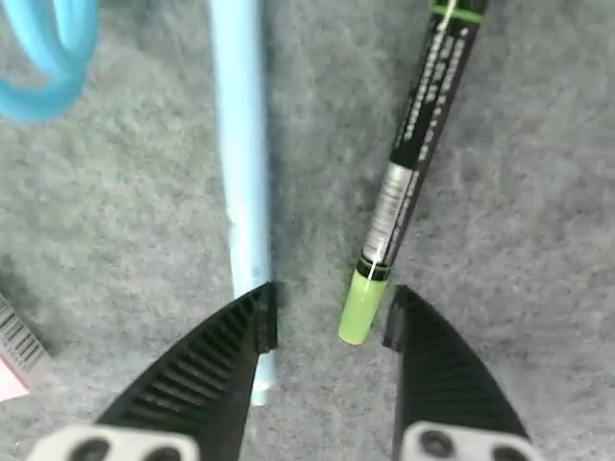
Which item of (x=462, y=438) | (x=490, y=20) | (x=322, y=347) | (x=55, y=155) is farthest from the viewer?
(x=322, y=347)

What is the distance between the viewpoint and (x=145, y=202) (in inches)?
5.16

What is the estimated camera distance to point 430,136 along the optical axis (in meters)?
0.108

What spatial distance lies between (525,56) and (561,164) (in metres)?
0.032

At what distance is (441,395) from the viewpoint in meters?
0.087

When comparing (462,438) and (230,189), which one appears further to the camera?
(230,189)

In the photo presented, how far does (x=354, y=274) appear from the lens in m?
0.134

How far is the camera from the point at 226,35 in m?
0.102

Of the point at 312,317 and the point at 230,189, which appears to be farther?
the point at 312,317

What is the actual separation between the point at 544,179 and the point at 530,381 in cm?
7.6

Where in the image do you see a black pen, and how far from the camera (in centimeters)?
(415,163), 11.1 centimeters

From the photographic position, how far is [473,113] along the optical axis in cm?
11.4

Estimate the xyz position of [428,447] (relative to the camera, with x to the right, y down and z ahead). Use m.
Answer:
(0.021, 0.037, 0.073)

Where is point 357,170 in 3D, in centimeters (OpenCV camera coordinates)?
(1.6, -1.6, 12.3)

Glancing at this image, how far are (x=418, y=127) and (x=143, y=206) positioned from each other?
0.082 m

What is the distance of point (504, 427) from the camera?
0.079m

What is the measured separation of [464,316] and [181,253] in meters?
0.094

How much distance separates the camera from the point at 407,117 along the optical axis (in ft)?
0.355
